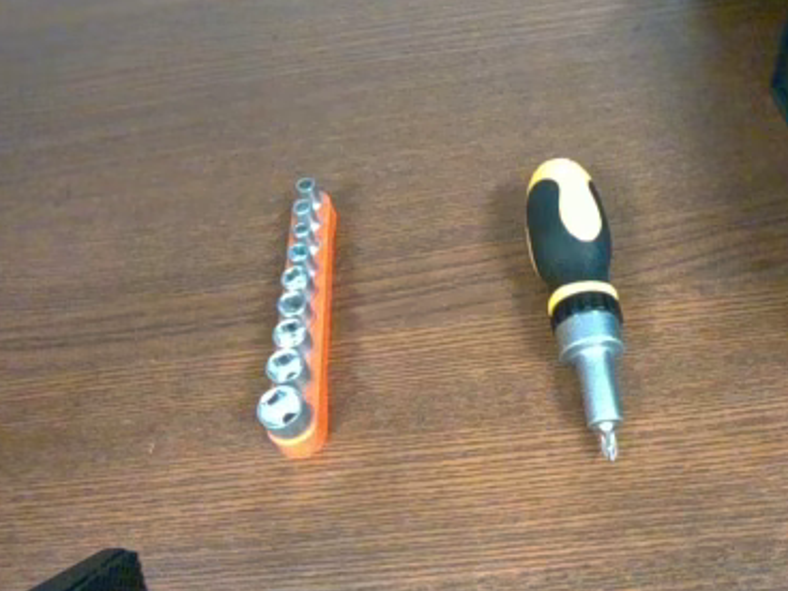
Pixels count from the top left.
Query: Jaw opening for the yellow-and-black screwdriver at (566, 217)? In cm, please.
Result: about 2.4 cm
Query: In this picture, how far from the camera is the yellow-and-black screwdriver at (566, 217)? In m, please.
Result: about 0.248 m
